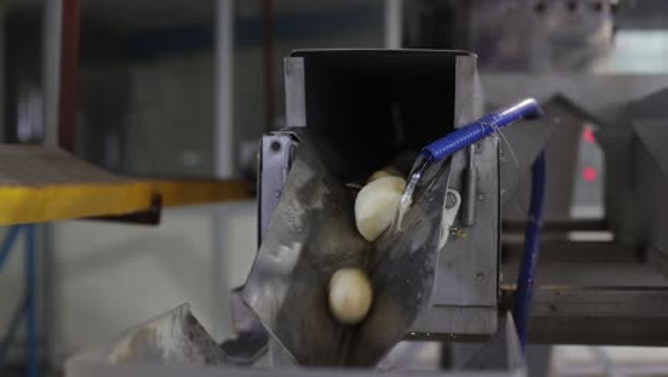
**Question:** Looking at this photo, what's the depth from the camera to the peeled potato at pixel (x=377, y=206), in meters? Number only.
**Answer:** 1.201

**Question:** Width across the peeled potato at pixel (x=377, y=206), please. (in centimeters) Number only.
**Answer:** 5.0

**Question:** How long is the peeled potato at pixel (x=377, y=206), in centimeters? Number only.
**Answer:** 8.0

